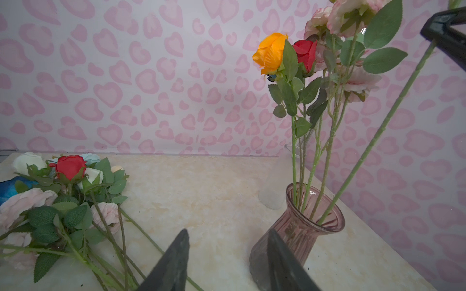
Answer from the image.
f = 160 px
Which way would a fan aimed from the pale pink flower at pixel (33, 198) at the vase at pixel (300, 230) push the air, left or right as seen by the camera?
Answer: right
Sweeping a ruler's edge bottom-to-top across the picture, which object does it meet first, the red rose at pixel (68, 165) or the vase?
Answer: the vase
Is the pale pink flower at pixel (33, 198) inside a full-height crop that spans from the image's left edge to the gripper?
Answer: yes
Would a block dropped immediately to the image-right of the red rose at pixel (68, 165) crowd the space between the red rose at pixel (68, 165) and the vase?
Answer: yes
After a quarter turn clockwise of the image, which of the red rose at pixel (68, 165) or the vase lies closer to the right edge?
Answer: the red rose
